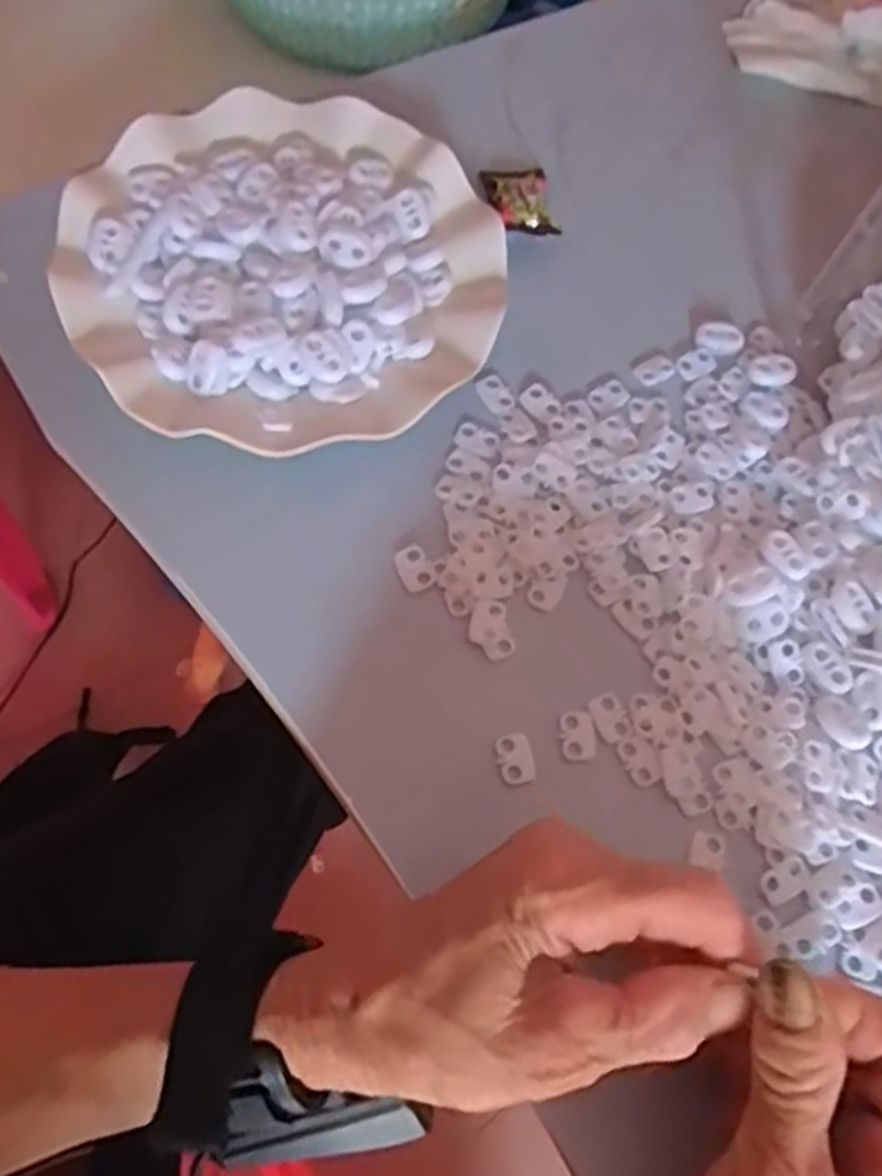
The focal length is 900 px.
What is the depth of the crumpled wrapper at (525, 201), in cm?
42.6
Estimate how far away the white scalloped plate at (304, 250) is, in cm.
38.6
